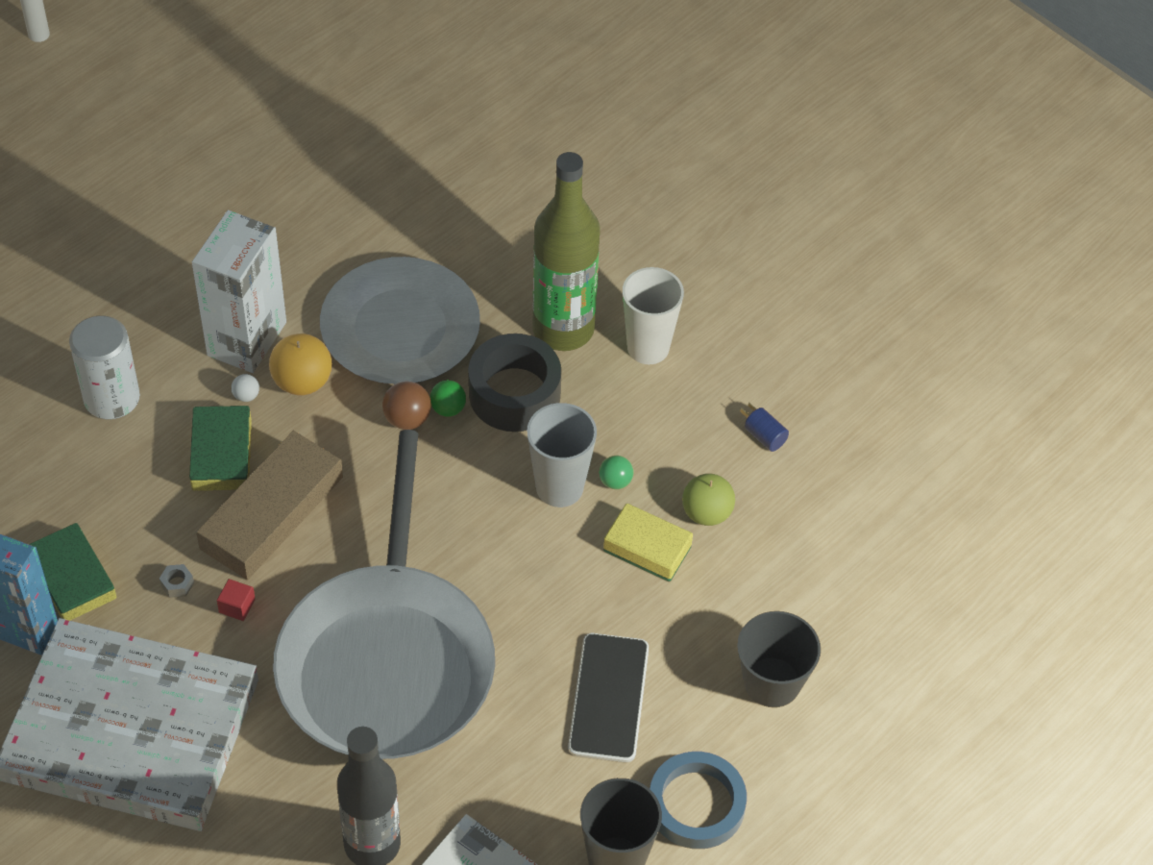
1. in the picture how much farther away the point at (633, 41) is than the cup seen at (777, 656)
Reply in plain English.
The point at (633, 41) is farther from the camera than the cup seen at (777, 656) by 0.54 meters.
2. the depth at the ball seen at (406, 405)? Reply in plain English.
The depth of the ball seen at (406, 405) is 2.78 meters.
3. For this image, determine the depth of the box seen at (239, 290). Reply in plain English.
Looking through the camera, the box seen at (239, 290) is about 2.73 meters away.
4. Camera distance of the bottle seen at (566, 262)? Reply in plain English.
Relative to the camera, the bottle seen at (566, 262) sits at a depth of 2.75 meters.
5. Check whether the distance from the camera to the point at (267, 325) is below 1.3 meters. Reply YES or NO.
NO
